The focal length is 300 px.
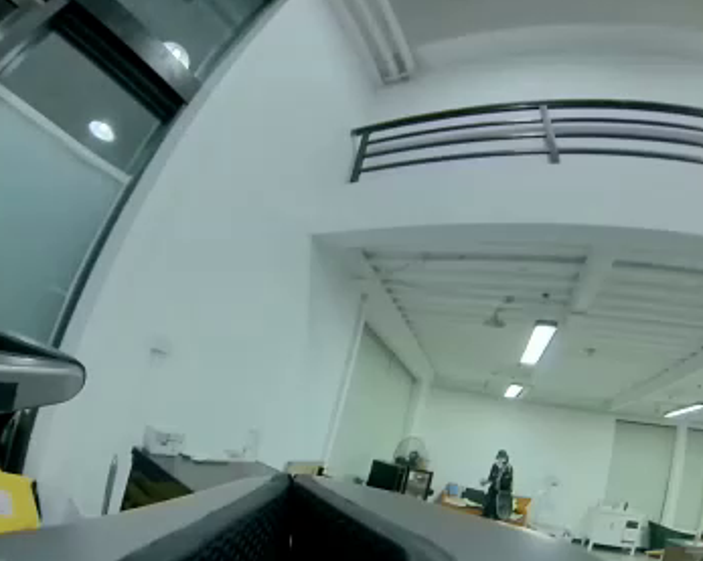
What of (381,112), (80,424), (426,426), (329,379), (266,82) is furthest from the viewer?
(426,426)

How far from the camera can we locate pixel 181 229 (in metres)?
1.335

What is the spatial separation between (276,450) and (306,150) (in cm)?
231.6

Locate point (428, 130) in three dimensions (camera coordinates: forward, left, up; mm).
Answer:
(2634, -696, 1319)

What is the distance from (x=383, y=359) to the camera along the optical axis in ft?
14.821

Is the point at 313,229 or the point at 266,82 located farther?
the point at 313,229

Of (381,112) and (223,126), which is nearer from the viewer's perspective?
(223,126)

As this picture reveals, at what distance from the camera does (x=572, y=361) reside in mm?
3789

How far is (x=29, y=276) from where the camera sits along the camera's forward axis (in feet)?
2.977

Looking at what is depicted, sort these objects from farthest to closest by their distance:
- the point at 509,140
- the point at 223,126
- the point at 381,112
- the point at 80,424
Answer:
the point at 381,112 > the point at 509,140 > the point at 223,126 > the point at 80,424

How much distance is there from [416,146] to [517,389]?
169.10 inches

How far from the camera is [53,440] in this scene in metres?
0.720

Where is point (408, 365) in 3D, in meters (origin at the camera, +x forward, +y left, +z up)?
(5.514, -1.077, -1.546)

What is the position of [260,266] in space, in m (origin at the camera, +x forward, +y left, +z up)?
(1.849, 0.564, 0.098)

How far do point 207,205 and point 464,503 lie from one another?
21.515 ft

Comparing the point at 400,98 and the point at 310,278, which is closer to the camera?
the point at 310,278

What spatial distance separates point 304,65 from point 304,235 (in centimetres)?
146.0

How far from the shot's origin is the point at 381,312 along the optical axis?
368.1 centimetres

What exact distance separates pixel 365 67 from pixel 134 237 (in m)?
3.471

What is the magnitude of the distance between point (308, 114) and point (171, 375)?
2.185 meters

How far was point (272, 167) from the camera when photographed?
1957mm

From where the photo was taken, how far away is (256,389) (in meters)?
1.798

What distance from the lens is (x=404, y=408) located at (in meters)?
5.646
